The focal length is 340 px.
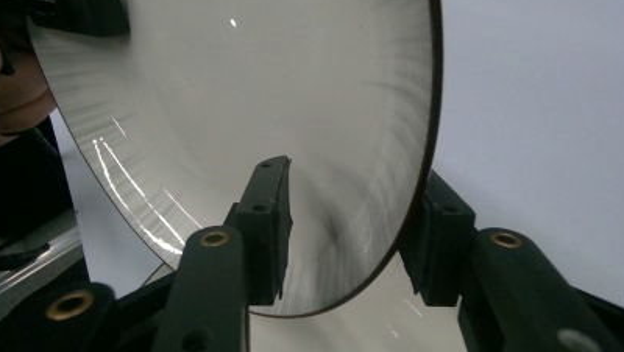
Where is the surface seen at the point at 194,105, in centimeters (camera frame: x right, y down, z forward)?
(-5.2, -3.1, 14.9)

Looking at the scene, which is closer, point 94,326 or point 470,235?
point 94,326

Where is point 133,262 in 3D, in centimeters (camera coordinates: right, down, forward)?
(-11.2, 5.4, 21.0)

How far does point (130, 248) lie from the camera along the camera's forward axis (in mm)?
218

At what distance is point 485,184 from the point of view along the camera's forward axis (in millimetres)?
196

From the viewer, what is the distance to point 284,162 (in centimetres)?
10.8

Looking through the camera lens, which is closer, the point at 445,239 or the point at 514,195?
the point at 445,239

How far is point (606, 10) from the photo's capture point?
0.280m

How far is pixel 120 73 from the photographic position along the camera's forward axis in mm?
152

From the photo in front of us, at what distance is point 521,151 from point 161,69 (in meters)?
0.205

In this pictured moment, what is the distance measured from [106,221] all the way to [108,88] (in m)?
0.123

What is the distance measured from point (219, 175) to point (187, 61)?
5.1 cm

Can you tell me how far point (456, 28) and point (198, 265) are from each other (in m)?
0.329

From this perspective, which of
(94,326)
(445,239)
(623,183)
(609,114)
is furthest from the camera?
(609,114)

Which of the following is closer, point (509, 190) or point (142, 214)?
point (142, 214)

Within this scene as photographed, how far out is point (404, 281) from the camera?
0.158 metres

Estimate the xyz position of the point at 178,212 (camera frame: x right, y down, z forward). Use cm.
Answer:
(-6.5, 1.8, 16.4)

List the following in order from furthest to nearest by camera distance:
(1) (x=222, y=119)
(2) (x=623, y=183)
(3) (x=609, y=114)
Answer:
1. (3) (x=609, y=114)
2. (2) (x=623, y=183)
3. (1) (x=222, y=119)

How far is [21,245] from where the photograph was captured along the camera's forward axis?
1169 millimetres

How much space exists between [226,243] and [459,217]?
5.0 cm

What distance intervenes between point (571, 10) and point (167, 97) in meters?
0.338

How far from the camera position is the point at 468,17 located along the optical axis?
0.320 m

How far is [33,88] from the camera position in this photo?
0.184m
